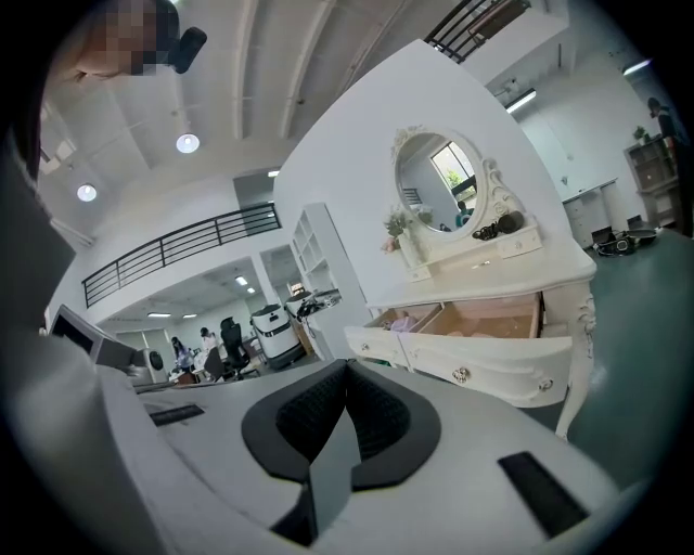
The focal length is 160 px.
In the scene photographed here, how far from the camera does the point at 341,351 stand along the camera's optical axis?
156.1cm

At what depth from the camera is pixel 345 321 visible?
5.381ft

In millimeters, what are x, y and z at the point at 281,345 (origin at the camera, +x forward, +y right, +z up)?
(2497, -1113, -1158)

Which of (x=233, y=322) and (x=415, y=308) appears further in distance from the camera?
(x=233, y=322)

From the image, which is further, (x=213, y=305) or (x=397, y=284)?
(x=213, y=305)

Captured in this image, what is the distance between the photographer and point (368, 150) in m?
1.006

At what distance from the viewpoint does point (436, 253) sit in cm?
89.3

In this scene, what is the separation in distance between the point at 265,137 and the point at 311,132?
4.565 m

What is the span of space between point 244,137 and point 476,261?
265.25 inches

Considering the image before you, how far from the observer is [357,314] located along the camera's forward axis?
170.5cm

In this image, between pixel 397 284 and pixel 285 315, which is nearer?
pixel 397 284

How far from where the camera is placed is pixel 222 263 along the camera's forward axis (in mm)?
3129

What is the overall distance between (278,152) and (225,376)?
5.900 meters

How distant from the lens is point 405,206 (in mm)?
953

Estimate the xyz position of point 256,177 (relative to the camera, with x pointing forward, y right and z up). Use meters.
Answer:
(4.025, -2.708, 2.922)

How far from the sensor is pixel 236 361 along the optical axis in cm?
208.2

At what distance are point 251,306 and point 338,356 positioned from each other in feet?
14.756

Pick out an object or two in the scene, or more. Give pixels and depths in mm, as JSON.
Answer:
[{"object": "drawer fronts", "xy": [465, 364], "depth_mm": 260}]
